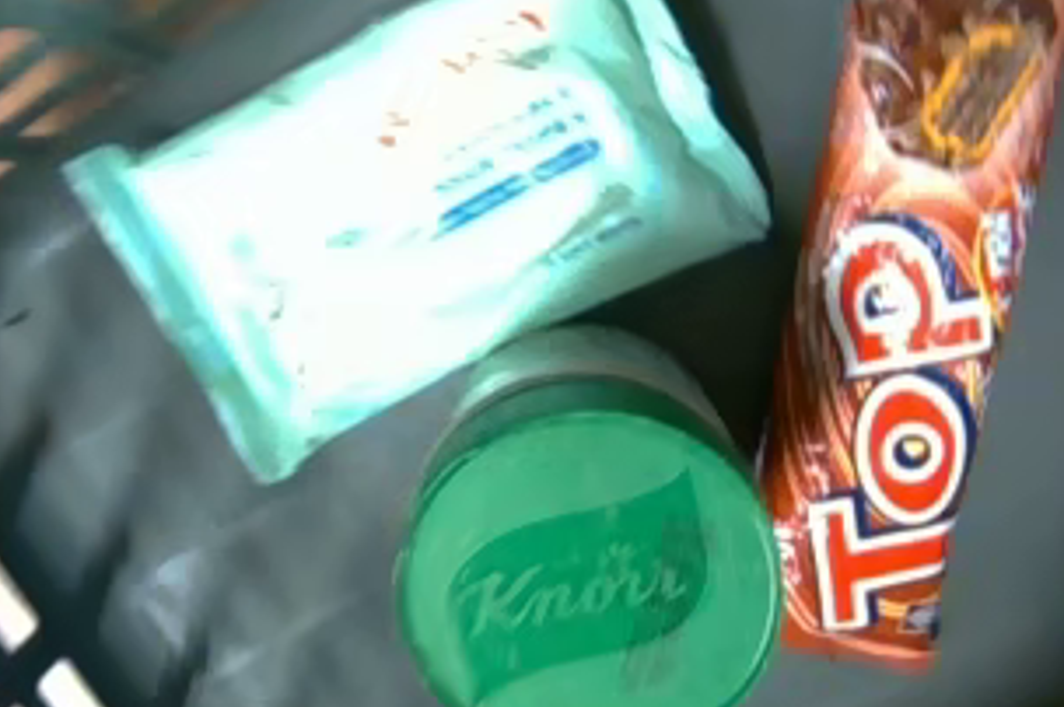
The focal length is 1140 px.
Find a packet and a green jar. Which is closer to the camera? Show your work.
Packet: at (488, 169), depth ≈ 23.7 cm
Green jar: at (586, 568), depth ≈ 18.9 cm
Compare the depths: 18.9 < 23.7
Closer: green jar
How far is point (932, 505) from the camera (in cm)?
24.7
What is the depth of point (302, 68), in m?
0.24
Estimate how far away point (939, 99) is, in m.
0.23
